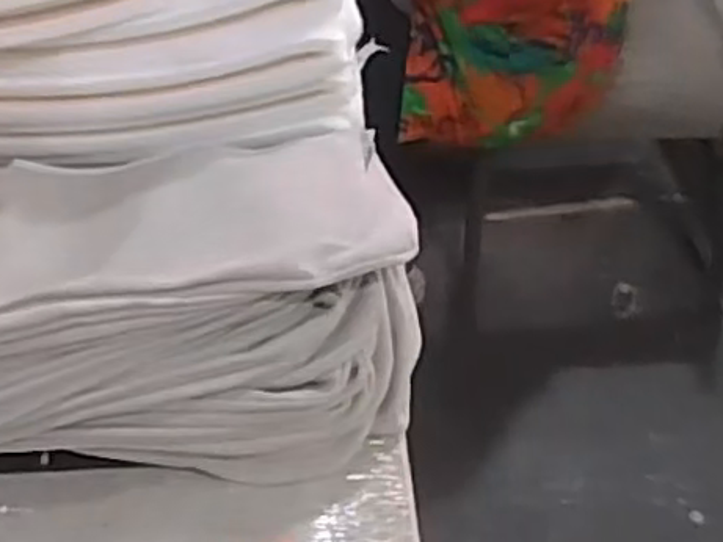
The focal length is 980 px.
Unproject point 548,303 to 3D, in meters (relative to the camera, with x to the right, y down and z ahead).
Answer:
(0.358, 0.062, 1.894)

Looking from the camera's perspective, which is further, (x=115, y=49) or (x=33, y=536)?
(x=115, y=49)

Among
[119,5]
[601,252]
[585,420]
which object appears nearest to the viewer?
[119,5]

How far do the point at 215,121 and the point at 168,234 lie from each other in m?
0.223

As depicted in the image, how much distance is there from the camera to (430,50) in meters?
1.503

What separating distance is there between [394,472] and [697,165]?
4.445ft

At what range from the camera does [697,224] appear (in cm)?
201.4

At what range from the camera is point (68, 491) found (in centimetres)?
84.9

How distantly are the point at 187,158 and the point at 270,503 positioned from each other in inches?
13.38

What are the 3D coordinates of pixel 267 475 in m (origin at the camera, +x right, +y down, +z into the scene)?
(-0.077, 0.168, 0.801)

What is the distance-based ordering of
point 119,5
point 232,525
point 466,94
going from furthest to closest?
1. point 466,94
2. point 119,5
3. point 232,525

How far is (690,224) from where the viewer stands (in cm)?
202.9

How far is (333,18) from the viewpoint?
956 mm

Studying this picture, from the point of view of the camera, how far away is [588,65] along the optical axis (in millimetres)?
1562

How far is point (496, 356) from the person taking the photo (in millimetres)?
1911

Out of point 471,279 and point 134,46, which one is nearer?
point 134,46

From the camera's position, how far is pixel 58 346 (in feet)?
2.520

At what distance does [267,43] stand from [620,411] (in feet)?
3.373

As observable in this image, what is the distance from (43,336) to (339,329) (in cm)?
23.6

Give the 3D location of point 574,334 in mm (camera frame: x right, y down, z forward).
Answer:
(403, 120, 1871)

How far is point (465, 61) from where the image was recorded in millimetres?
1507

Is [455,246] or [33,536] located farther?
[455,246]

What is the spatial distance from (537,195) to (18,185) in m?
1.368
